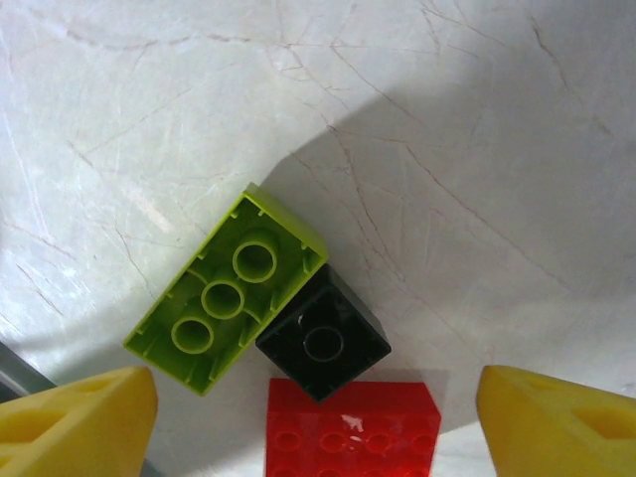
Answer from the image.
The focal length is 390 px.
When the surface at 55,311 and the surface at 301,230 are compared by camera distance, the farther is the surface at 55,311.
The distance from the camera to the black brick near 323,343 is thirteen centimetres.
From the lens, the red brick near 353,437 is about fourteen centimetres away.
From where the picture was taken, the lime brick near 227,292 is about thirteen centimetres away.
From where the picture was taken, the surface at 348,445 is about fourteen centimetres away.
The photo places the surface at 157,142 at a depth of thirteen centimetres.
